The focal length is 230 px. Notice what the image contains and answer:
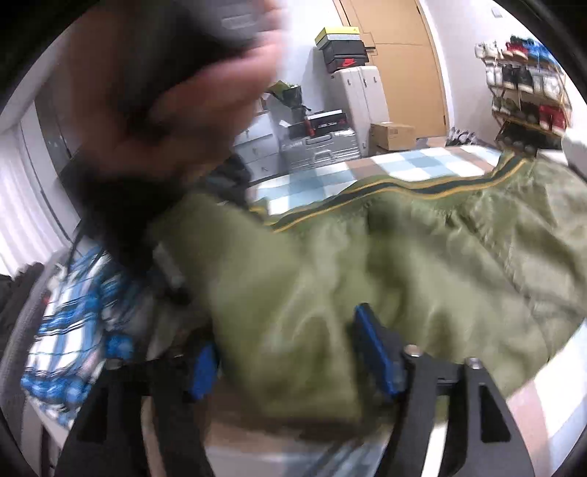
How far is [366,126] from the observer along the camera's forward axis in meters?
1.643

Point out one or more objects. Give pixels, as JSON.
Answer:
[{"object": "checked bed", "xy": [330, 173]}]

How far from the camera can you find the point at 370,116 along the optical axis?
1.558 m

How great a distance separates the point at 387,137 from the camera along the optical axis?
4.568 feet

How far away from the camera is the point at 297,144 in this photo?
61.47 inches

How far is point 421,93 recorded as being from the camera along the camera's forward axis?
1519 millimetres

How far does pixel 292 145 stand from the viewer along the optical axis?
1.576 meters
